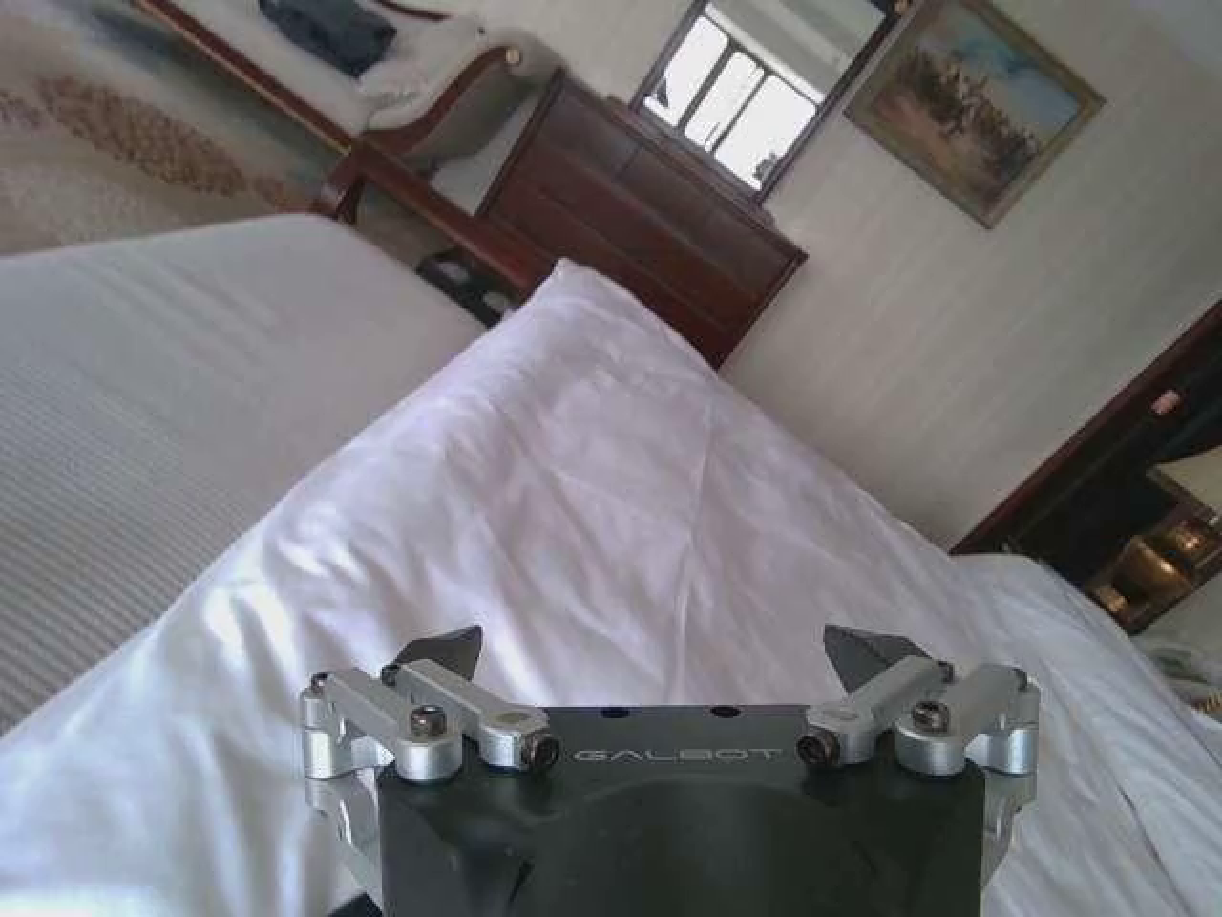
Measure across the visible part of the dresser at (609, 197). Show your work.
Actual size ≈ 112.6 cm
Edge pixels: (520, 141), (770, 299)
Size in pixels = √((770 - 520)² + (299 - 141)²) = 296 px
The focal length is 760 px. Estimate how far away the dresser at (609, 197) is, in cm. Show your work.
Depth = focal length · actual size / size in pixels = 760 · 112.6 / 296 = 289.1 cm
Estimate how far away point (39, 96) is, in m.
2.060
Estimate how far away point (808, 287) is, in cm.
335.2
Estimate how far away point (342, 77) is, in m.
2.675
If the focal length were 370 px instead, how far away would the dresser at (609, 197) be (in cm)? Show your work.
Depth = focal length · actual size / size in pixels = 370 · 112.6 / 296 = 140.8 cm
